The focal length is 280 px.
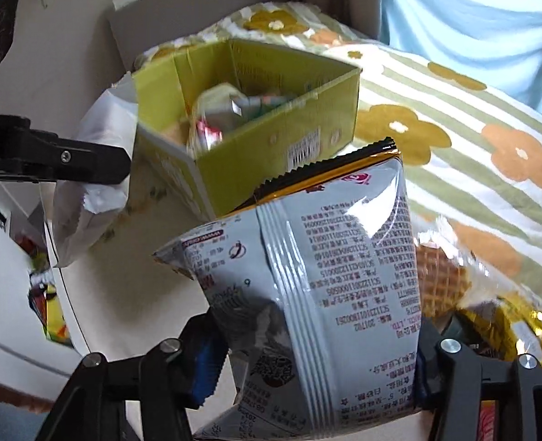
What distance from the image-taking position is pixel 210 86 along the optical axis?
0.483 m

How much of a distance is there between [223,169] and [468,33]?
1385 millimetres

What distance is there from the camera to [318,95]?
0.261 m

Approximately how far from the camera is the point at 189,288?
0.936 feet

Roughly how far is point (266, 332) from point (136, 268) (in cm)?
28.1

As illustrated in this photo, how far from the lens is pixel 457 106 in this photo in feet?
2.285

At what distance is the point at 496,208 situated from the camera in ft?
1.559

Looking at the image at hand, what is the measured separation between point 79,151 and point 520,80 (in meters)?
1.488

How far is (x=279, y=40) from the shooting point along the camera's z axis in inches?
40.51

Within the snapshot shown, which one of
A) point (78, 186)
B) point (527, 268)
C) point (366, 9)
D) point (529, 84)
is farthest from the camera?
point (366, 9)

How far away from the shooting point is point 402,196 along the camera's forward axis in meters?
0.090

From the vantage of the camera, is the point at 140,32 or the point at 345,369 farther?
the point at 140,32

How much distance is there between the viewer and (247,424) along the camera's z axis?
7.9cm

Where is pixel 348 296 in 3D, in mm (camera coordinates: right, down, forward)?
(22, 22, 76)

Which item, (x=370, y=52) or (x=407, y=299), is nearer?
(x=407, y=299)

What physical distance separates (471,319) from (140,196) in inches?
17.34

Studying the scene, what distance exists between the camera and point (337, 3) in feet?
4.053

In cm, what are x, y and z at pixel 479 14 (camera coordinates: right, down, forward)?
(89.0, -93.8, 73.5)

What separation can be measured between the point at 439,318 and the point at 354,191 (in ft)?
0.667

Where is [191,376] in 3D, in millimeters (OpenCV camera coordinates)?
(-25, 45, 71)

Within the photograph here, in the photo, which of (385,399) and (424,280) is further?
(424,280)

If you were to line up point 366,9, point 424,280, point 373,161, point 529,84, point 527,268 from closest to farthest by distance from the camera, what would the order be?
point 373,161 < point 424,280 < point 527,268 < point 529,84 < point 366,9

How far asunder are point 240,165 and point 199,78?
328 mm
